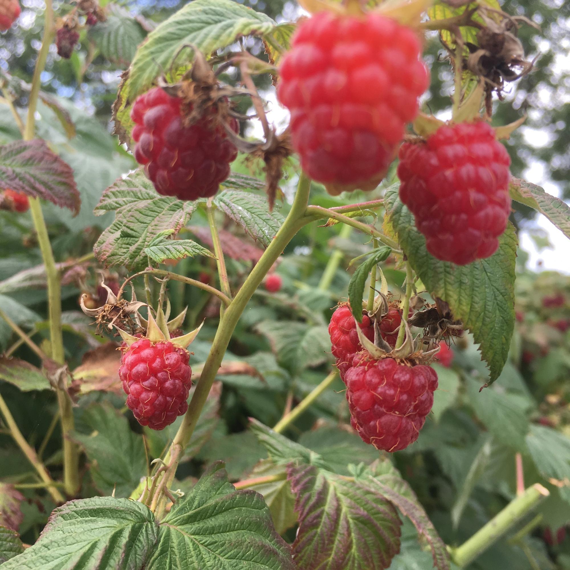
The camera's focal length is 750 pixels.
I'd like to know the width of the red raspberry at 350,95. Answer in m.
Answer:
0.020 m.
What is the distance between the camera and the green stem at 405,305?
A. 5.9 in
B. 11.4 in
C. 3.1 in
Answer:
A. 5.9 in
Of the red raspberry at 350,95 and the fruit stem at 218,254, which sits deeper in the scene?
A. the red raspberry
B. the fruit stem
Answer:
B. the fruit stem
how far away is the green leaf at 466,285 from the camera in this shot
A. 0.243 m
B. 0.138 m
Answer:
B. 0.138 m
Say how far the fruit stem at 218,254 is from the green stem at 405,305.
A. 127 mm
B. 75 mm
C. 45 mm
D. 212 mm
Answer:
C. 45 mm
